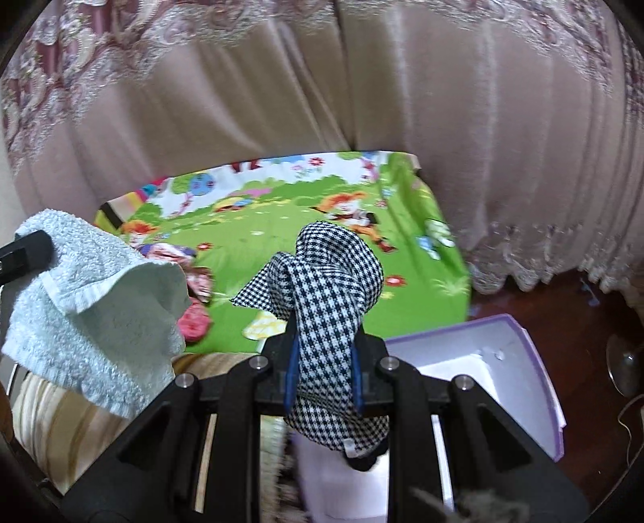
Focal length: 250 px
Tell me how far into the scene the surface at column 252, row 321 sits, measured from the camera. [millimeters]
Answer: 339 millimeters
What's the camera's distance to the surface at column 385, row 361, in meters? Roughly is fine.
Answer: 0.08 meters
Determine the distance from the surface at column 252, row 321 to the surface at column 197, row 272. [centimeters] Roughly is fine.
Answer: 13 centimeters
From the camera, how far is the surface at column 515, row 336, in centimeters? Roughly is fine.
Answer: 26 centimeters
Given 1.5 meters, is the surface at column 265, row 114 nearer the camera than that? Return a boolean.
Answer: True
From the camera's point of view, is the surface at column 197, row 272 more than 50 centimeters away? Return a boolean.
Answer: False
